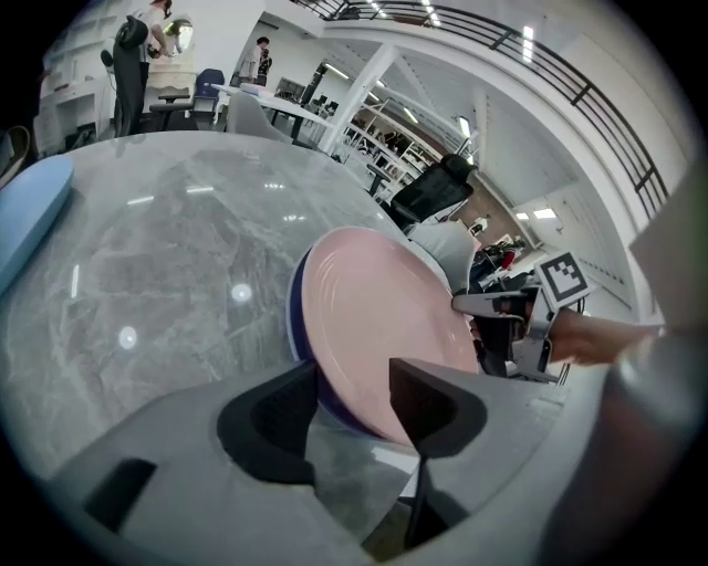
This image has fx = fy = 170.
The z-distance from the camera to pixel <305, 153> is 390 millimetres.
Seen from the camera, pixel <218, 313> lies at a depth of 114 millimetres.
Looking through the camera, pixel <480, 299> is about 210 millimetres away.
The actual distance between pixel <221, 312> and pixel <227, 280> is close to 31 millimetres.
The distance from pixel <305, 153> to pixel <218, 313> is 467 millimetres.
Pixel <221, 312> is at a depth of 116 millimetres.
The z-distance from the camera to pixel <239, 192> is 192 millimetres.
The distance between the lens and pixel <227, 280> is 132 millimetres.
